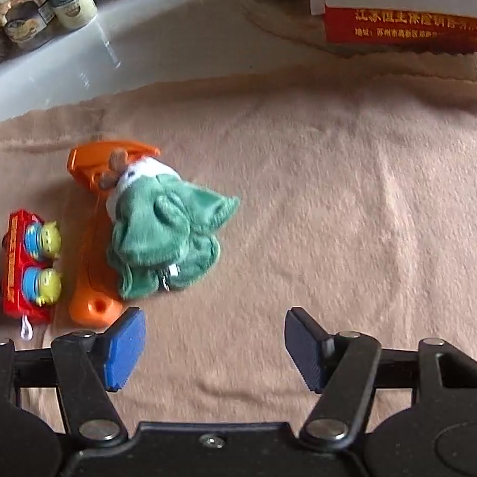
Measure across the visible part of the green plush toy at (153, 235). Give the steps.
Real size ≈ 8.8 cm
Endpoints: (130, 299), (177, 173)
Size in pixels = √((177 − 130)² + (299 − 173)²) = 134 px
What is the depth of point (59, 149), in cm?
35.5
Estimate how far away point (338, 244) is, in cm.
25.0
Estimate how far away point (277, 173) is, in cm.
28.6
